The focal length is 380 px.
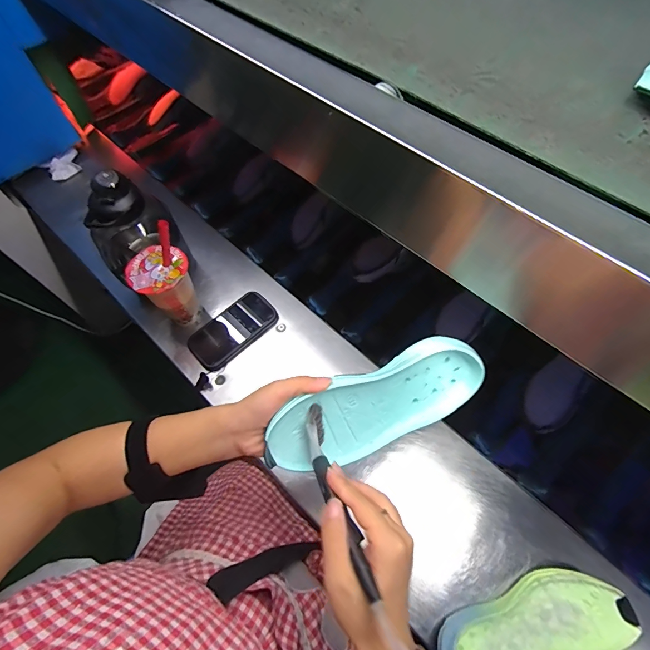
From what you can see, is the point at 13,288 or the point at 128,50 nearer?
the point at 128,50

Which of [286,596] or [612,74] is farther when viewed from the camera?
[286,596]

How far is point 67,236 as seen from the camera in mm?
816

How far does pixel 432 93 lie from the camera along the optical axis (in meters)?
0.30

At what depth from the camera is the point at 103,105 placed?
1.14 metres

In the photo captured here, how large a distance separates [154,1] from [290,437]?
45.2cm

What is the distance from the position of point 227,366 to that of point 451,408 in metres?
0.40

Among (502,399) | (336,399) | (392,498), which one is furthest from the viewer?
(502,399)

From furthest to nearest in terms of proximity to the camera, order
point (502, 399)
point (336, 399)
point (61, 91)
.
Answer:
point (61, 91)
point (502, 399)
point (336, 399)

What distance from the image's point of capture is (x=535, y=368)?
63.9 cm

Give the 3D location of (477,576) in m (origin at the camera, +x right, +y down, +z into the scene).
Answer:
(0.200, 0.331, 0.494)

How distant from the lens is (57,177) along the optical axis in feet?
2.88

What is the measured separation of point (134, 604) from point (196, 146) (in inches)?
39.71

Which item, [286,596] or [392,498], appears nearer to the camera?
[286,596]

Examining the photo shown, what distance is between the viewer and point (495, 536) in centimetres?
51.3

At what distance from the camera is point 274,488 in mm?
581

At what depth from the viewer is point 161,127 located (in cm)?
107.0

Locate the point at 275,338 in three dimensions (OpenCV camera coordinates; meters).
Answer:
(-0.089, 0.024, 0.675)

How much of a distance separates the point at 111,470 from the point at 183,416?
7.9cm

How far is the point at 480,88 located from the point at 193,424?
1.284ft

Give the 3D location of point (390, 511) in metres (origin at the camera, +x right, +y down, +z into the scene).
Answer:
(0.055, 0.155, 0.314)

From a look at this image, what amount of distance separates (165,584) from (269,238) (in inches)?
26.76

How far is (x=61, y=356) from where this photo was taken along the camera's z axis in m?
1.70
